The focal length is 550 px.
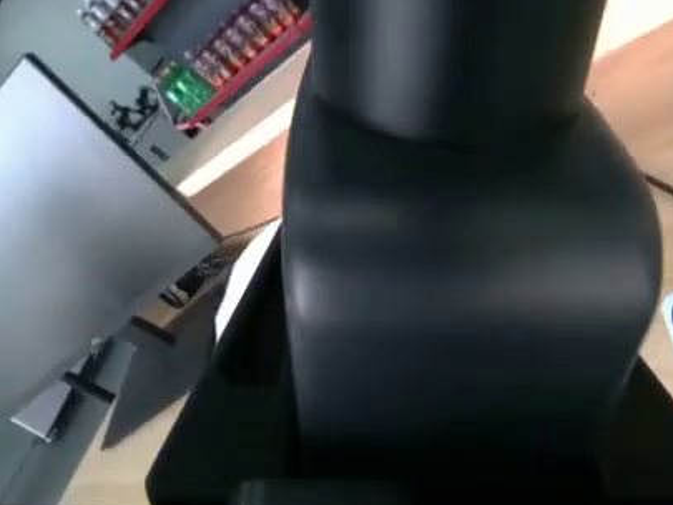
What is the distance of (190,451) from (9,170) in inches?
27.53

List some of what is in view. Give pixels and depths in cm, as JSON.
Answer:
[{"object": "dark bottle", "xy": [454, 276], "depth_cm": 5.3}]

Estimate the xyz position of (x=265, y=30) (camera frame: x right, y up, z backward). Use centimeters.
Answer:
(-27.0, 85.0, -209.3)

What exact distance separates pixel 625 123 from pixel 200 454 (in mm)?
479

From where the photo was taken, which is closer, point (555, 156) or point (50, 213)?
point (555, 156)

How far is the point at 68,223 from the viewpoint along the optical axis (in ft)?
2.334

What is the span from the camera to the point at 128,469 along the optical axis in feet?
2.478

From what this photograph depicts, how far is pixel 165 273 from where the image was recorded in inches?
28.71

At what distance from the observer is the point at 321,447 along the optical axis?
67 millimetres

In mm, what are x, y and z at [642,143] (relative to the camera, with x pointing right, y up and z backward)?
(245, 87, -420)

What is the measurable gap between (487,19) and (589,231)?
0.023 metres

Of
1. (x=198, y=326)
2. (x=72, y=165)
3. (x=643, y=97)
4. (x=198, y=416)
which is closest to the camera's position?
(x=198, y=416)

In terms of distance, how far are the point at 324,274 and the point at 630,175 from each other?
0.035 m

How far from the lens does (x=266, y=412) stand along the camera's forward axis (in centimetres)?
7.8

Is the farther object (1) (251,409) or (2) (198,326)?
(2) (198,326)

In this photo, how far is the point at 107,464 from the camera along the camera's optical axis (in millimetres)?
817

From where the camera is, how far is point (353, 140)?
60mm

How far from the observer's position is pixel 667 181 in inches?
15.02
